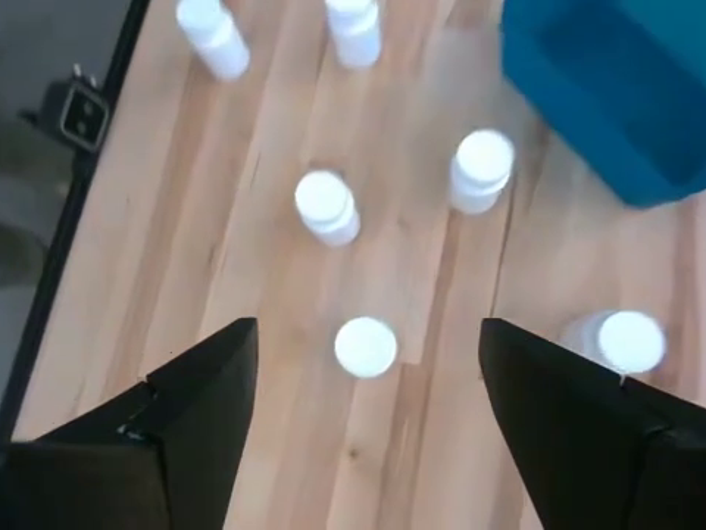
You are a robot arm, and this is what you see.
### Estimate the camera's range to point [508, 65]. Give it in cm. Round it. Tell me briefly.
The range from the camera to point [508, 65] is 38 cm.

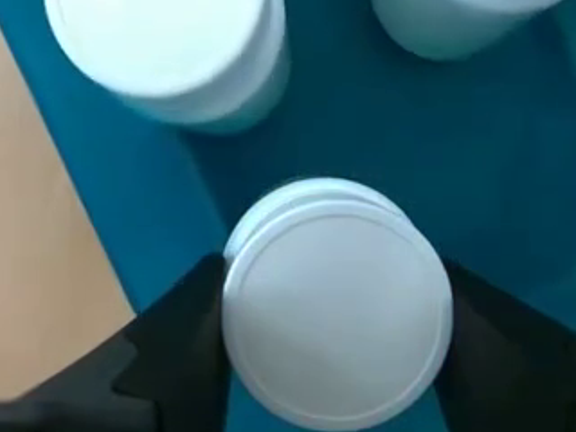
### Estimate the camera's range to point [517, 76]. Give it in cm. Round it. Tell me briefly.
The range from the camera to point [517, 76] is 16 cm.

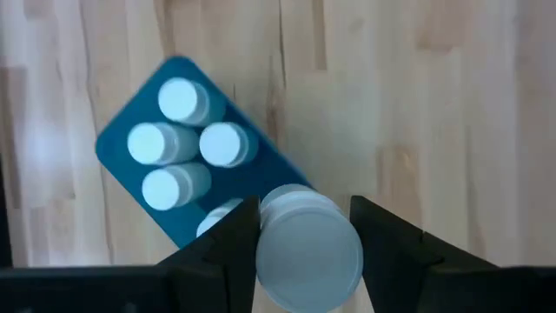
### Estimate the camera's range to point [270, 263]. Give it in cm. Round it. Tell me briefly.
The range from the camera to point [270, 263] is 9 cm.

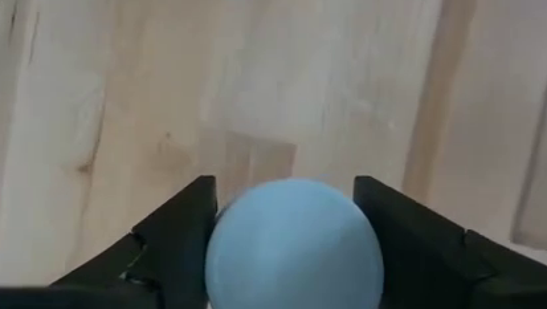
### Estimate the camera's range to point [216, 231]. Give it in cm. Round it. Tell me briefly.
The range from the camera to point [216, 231] is 8 cm.

